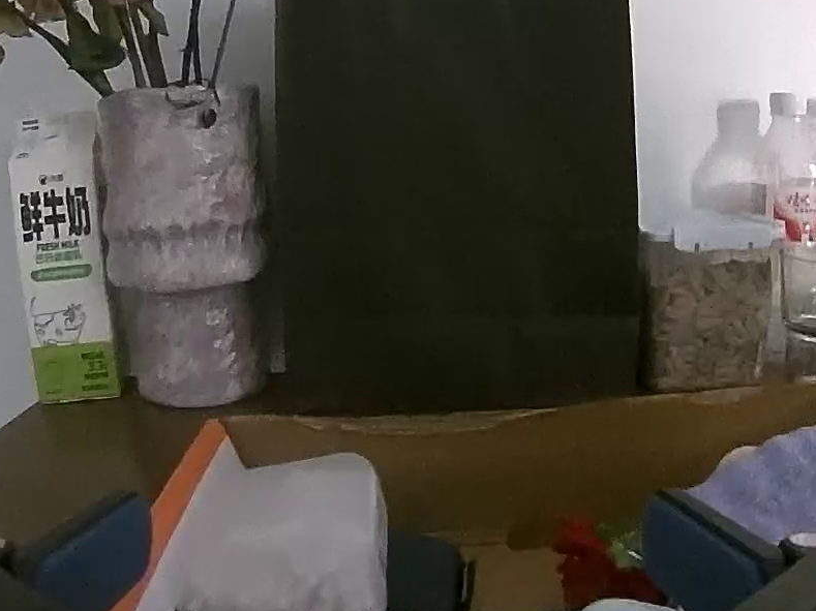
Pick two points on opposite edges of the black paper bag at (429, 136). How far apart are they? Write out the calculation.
True size ≈ 24.9 cm
Edge pixels: (278, 143), (632, 128)
Apparent size = √((632 - 278)² + (143 - 128)²) = 354 px
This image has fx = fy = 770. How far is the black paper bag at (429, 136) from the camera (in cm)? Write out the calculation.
Depth = focal length × true size / apparent size = 770 × 24.9 / 354 = 54.2 cm
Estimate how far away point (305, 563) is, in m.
0.243
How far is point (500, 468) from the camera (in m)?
0.351
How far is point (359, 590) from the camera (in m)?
0.239
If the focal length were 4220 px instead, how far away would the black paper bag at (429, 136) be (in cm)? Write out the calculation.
Depth = focal length × true size / apparent size = 4220 × 24.9 / 354 = 296.8 cm
